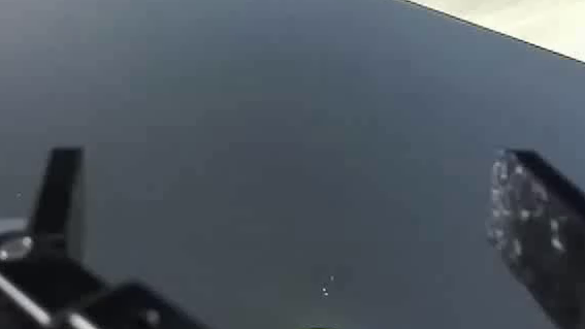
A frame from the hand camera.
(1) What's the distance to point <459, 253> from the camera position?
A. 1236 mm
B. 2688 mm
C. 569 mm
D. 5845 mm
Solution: C. 569 mm
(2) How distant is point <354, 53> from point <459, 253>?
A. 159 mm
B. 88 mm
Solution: A. 159 mm
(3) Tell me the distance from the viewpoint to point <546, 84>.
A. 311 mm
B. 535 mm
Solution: B. 535 mm
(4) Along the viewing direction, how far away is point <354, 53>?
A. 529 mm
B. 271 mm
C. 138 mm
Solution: A. 529 mm
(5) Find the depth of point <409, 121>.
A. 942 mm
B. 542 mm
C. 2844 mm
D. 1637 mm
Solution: B. 542 mm
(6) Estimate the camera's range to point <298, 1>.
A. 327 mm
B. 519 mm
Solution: B. 519 mm
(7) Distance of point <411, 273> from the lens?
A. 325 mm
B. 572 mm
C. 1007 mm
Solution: B. 572 mm
